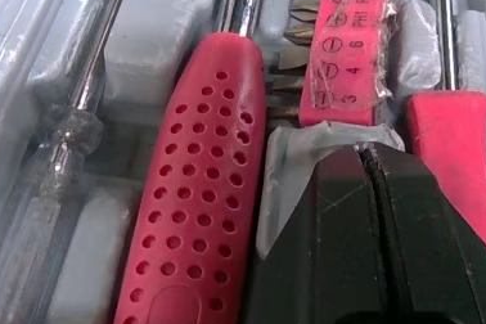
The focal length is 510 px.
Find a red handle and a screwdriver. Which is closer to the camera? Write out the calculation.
Red handle: at (176, 315), depth: about 8.4 cm
Screwdriver: at (448, 120), depth: about 11.2 cm
Depths: 8.4 < 11.2
Closer: red handle
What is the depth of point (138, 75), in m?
0.110
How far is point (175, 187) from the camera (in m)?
0.094
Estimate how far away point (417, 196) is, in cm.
7.2
